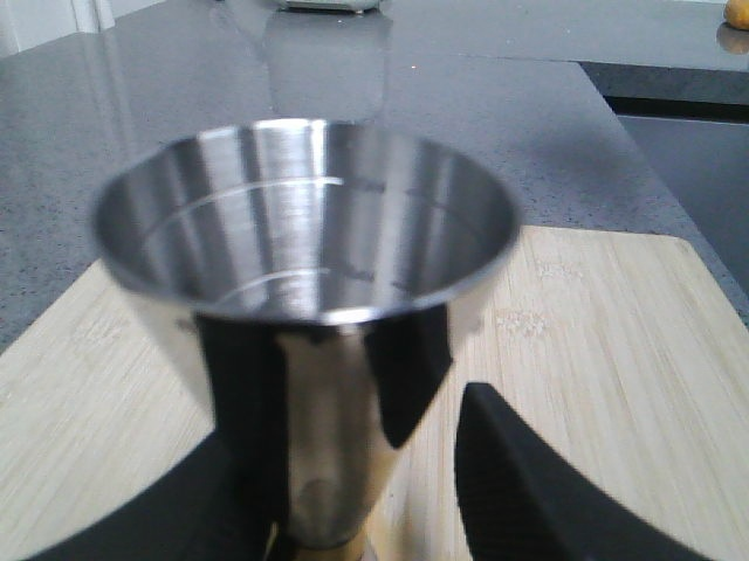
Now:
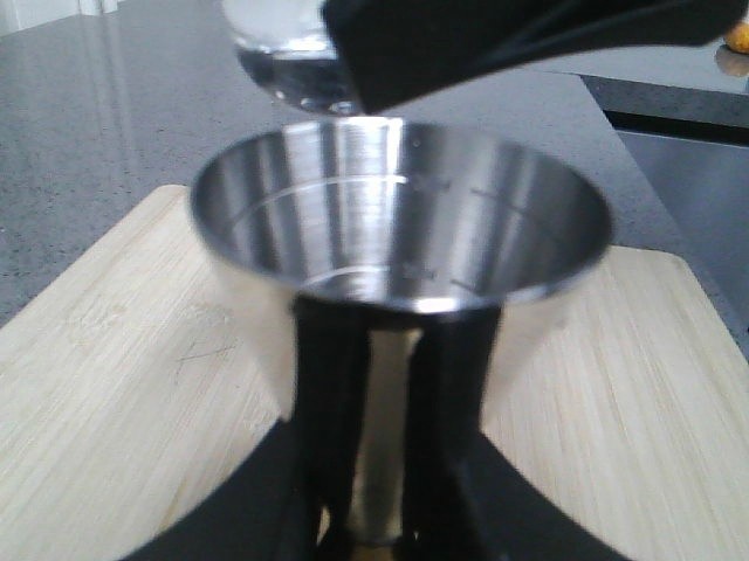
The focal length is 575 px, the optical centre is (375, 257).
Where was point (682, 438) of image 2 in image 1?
[692, 423]
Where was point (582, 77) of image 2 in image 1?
[581, 64]
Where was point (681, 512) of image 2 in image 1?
[692, 497]
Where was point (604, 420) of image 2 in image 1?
[611, 408]
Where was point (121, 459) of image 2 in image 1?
[129, 471]
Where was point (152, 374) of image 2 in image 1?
[158, 385]
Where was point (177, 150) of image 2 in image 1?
hidden
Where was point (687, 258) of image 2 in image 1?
[693, 241]
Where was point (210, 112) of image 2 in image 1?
[209, 122]
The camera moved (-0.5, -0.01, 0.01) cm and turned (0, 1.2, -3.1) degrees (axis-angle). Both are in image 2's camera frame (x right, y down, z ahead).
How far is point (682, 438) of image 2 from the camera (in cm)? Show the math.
Same point in image 1: (692, 423)
Lens distortion: small
Without the rotation = (692, 423) rotated by (0, -1.2, 3.1) degrees = (667, 438)
Parallax in x = 667 − 682 = -15 px
Pixels from centre = 667 − 375 = 292 px
Depth = (focal length × move right − pixels from centre × move ahead) / parallax = (575 × (-0.5) − 292 × 0.01) / (-15) = (-287.5 − 2.92) / (-15) = -290.42 / (-15) = 19.4 cm
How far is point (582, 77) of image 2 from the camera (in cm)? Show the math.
Same point in image 1: (581, 64)
Lens distortion: small
Without the rotation = (581, 64) rotated by (0, -1.2, 3.1) degrees = (578, 76)
Parallax in x = 578 − 582 = -4 px, too small to triangulate
Depth ≈ 71.6 cm
